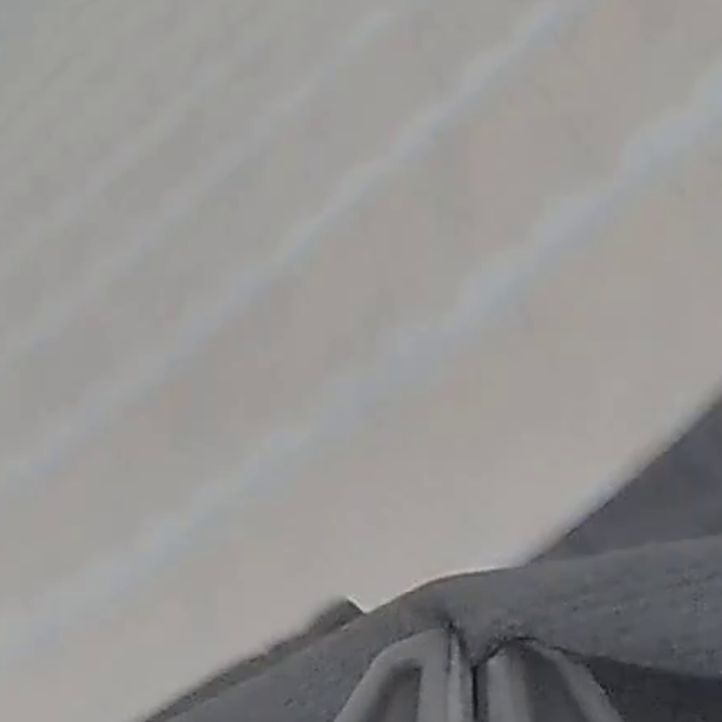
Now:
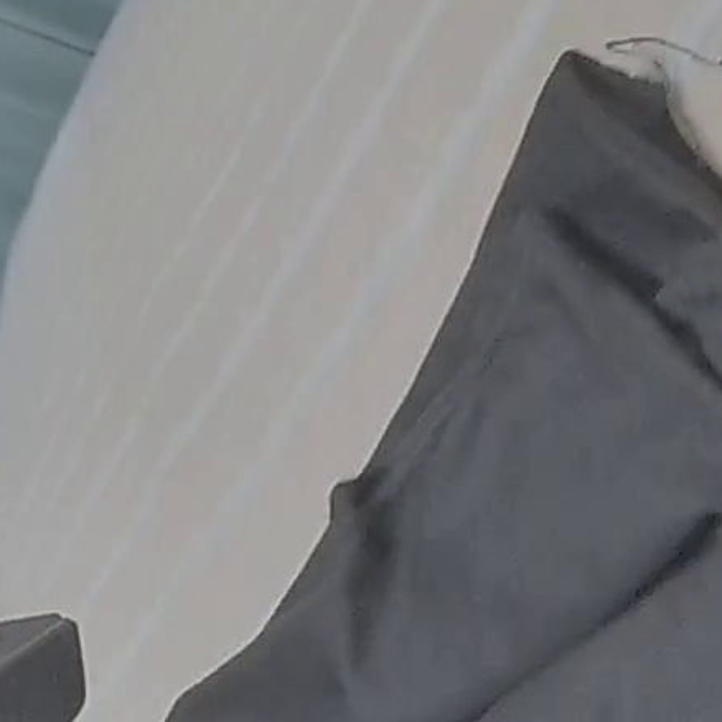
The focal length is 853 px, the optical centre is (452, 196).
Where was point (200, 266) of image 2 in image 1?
[88, 245]
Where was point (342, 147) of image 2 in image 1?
[350, 163]
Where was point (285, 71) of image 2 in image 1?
[271, 37]
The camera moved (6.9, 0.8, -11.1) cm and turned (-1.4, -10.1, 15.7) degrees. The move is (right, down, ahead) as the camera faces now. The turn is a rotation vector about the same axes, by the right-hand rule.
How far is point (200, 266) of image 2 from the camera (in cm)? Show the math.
Match in image 1: (88, 245)
Lens distortion: too large to triangulate
Estimated depth ≈ 55.9 cm
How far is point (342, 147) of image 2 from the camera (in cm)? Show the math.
Match in image 1: (350, 163)
Lens distortion: small
Corrected for the turn = (350, 163) rotated by (1.4, 10.1, -15.7) degrees = (491, 151)
Parallax in x = 491 - 342 = 149 px
Pixels from centre = 491 - 452 = 39 px
Depth = (focal length · move right - pixels from centre · move ahead) / parallax = (853 · 6.9 - 39 · (-11.1)) / 149 = (5885.7 - (-432.9)) / 149 = 6318.6 / 149 = 42.4 cm
